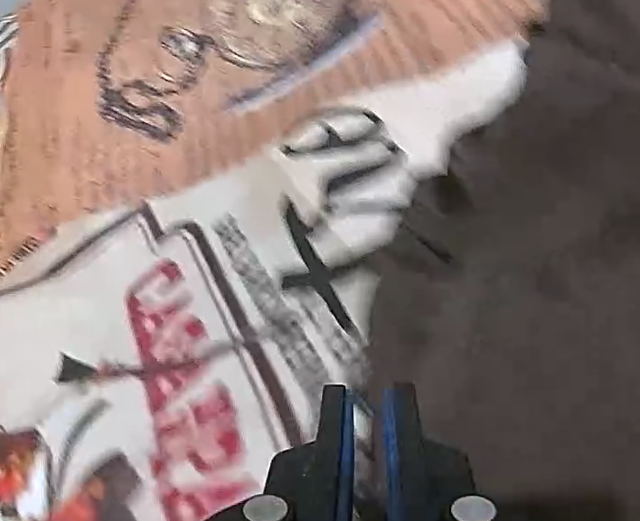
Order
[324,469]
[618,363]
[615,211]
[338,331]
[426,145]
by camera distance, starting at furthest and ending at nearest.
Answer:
[426,145] > [338,331] > [615,211] > [618,363] > [324,469]

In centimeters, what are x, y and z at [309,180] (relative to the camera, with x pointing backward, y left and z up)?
(-27.4, 0.5, 4.0)

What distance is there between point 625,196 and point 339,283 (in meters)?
0.12

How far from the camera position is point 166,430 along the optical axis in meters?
0.22

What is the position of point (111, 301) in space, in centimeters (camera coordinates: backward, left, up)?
(-29.6, 11.7, -2.3)

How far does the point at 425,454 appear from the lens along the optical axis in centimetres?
9.4

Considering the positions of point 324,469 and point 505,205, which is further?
point 505,205

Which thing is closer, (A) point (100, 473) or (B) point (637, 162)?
(B) point (637, 162)

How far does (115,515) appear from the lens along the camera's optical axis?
18.0cm

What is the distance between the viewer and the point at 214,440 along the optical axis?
0.20 metres

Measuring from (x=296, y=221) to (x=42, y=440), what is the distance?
0.526 feet

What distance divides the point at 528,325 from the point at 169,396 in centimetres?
15.7

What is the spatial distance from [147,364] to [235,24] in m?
0.26

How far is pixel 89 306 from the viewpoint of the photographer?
0.30m

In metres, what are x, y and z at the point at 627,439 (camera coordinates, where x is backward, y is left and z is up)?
(-0.120, -0.077, -0.046)

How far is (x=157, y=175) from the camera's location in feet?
1.11

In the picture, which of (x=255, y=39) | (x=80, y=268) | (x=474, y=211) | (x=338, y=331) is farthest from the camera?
(x=255, y=39)

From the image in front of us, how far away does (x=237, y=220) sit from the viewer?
0.966ft

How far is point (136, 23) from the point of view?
15.85 inches

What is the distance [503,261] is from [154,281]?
0.20 m

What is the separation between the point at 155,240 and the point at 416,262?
0.18 metres

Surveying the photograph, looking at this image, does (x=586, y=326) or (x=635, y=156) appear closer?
(x=586, y=326)

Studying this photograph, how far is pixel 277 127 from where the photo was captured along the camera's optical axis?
0.33 metres
